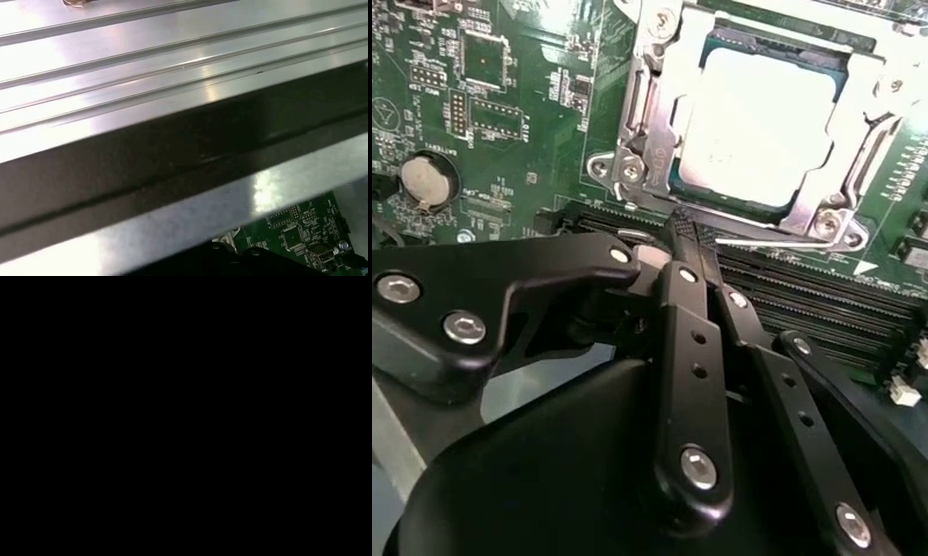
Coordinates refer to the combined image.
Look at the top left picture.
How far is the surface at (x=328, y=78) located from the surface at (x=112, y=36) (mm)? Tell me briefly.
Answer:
The Euclidean distance from the surface at (x=328, y=78) to the surface at (x=112, y=36) measures 208 mm.
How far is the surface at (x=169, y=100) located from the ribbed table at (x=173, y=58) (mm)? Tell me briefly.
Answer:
The Euclidean distance from the surface at (x=169, y=100) to the ribbed table at (x=173, y=58) measures 42 mm.
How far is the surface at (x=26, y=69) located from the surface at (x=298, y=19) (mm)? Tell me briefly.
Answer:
The Euclidean distance from the surface at (x=26, y=69) to the surface at (x=298, y=19) measures 266 mm.
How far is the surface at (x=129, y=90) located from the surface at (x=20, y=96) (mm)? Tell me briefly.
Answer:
The Euclidean distance from the surface at (x=129, y=90) to the surface at (x=20, y=96) measures 91 mm.
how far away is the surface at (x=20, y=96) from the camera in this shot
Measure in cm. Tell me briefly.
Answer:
Relative to the camera, the surface at (x=20, y=96) sits at a depth of 18.9 cm.
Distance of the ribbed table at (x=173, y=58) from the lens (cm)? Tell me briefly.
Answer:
The distance from the camera to the ribbed table at (x=173, y=58) is 21.3 cm.
